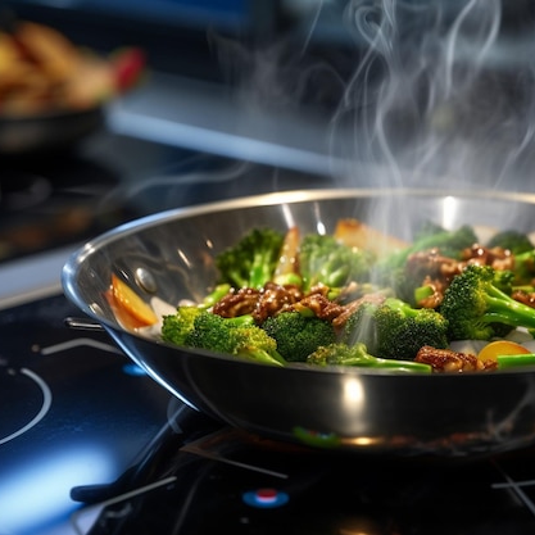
how far is it the stainless steel pan @ 400,395 to the sliced carrot @ 367,237
Reply in plain English.
Just about 0.234 meters.

